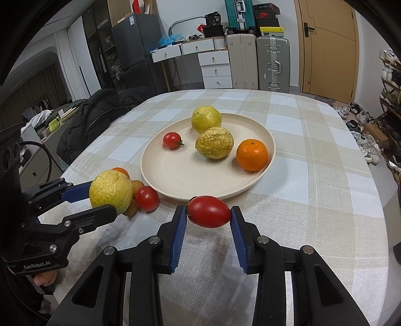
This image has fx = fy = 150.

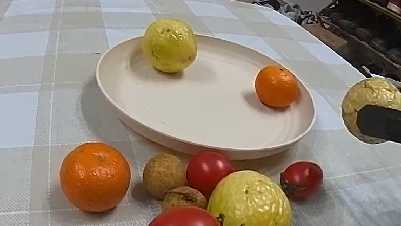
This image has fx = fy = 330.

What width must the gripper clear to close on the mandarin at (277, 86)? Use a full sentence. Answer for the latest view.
From the image, the width of the mandarin at (277, 86) is estimated at 0.05 m.
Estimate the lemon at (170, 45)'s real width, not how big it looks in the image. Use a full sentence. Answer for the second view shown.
The lemon at (170, 45) is roughly 0.06 m across.
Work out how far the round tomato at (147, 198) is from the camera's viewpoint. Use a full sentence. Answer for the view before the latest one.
The round tomato at (147, 198) lies at roughly 0.17 m from the camera.
